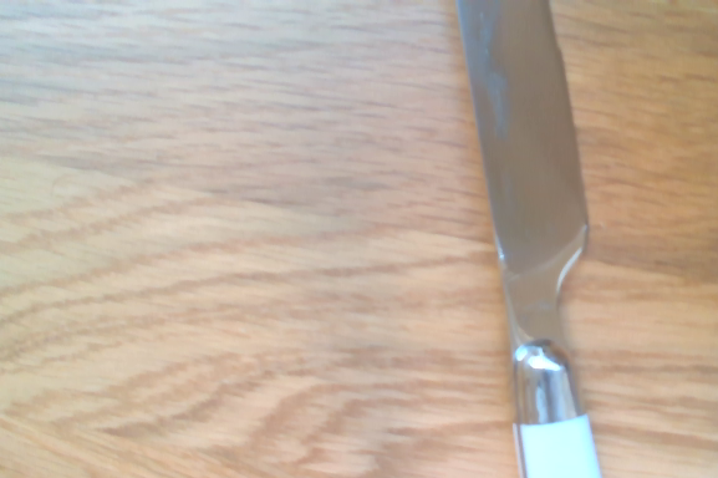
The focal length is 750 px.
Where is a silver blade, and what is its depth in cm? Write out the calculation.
Location: (515, 67)
Edge pixels: (480, 139), (572, 124)
Span in pixels = sqrt((572 - 480)^2 + (139 - 124)^2) = 93 px
Actual span: about 1.7 cm
Distance = focal length * actual span / span in pixels = 750 * 1.7 / 93 = 13.7 cm
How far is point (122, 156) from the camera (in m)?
0.141
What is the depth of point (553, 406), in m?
0.134
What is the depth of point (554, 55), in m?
0.136
